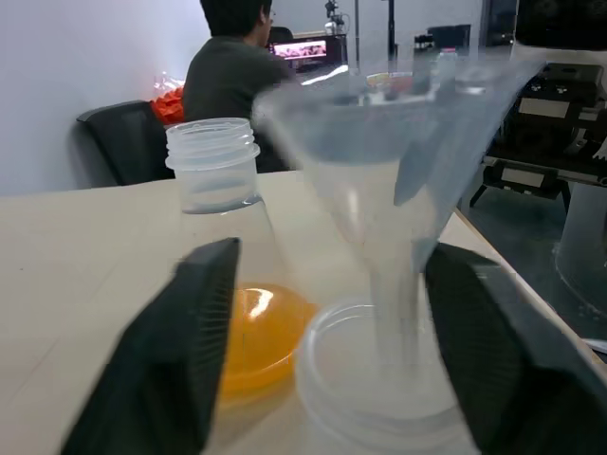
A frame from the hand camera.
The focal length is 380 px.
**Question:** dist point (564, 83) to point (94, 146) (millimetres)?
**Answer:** ~978 millimetres

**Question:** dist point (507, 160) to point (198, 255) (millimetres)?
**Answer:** ~136 millimetres

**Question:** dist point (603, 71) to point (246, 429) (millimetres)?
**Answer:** ~233 millimetres

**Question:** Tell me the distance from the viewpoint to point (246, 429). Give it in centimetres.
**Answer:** Its depth is about 20.5 centimetres.

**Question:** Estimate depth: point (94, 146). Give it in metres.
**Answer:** Looks like 0.899 metres.

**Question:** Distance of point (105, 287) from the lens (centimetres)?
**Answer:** Maybe 34.9 centimetres.

